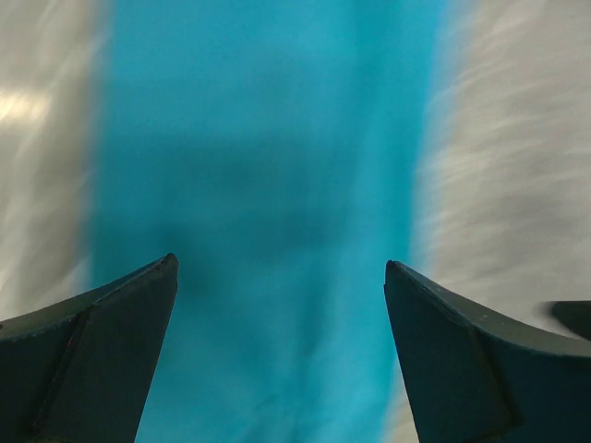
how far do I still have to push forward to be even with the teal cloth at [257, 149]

7cm forward.

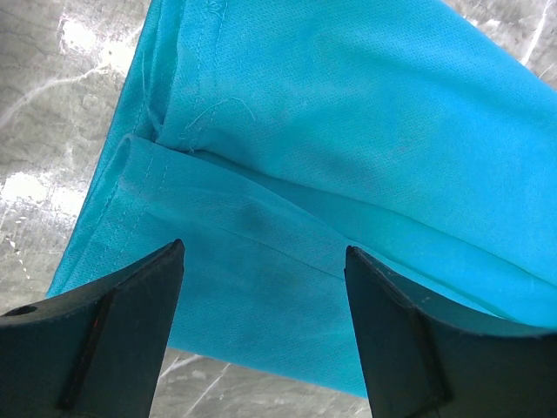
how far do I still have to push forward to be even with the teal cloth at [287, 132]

6cm forward.

